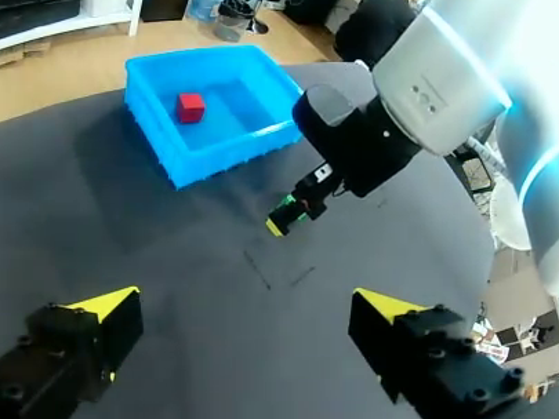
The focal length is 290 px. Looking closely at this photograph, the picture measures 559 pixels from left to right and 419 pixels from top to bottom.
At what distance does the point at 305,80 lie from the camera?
569 mm

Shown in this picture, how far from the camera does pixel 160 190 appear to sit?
1.007ft

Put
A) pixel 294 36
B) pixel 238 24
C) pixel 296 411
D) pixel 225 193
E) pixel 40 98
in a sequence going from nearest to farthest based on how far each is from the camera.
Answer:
pixel 296 411 → pixel 225 193 → pixel 40 98 → pixel 238 24 → pixel 294 36

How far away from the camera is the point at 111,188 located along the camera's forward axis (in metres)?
0.28

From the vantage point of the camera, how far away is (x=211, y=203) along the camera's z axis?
33.1cm

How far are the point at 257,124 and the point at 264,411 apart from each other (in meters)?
0.38

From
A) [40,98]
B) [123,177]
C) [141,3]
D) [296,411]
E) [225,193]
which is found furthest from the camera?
[141,3]

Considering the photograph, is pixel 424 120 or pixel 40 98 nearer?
pixel 424 120

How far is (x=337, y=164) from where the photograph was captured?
254 millimetres

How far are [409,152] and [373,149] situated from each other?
0.03m

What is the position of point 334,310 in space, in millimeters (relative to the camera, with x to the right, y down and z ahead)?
(70, 126, 342)

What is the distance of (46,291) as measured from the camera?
196 millimetres

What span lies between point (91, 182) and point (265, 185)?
218 mm

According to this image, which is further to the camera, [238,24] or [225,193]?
[238,24]

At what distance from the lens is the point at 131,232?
26.9 cm

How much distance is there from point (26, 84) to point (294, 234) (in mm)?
1533

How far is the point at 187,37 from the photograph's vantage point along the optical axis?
1.63 meters

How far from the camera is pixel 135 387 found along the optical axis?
20.1 cm

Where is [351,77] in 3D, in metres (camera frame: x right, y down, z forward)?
(0.195, -0.338, 0.689)

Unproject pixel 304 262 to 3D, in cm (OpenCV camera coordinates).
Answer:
(3.1, 6.5, 35.4)

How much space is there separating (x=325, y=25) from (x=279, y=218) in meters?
3.22

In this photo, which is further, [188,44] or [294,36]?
[294,36]

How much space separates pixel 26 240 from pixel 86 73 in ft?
4.63
